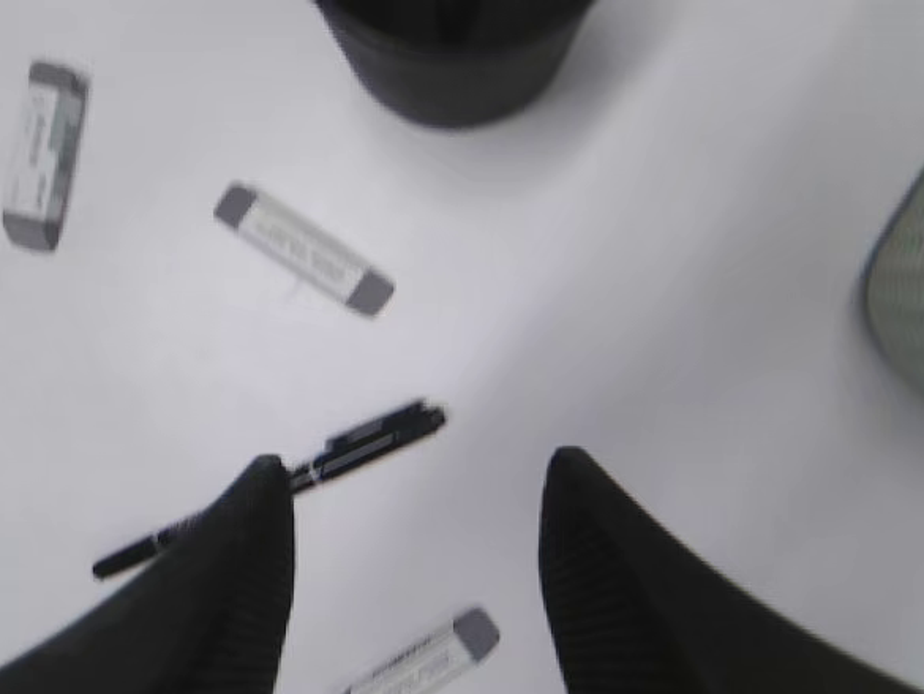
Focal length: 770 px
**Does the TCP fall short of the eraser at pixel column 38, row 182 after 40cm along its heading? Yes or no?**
No

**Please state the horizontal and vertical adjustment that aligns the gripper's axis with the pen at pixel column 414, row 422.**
Right 0.1cm; down 5.9cm

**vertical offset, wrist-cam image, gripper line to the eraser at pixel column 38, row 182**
Up 1.7cm

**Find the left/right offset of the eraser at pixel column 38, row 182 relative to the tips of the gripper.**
Left 12.2cm

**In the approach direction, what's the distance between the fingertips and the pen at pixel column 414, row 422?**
13.2cm

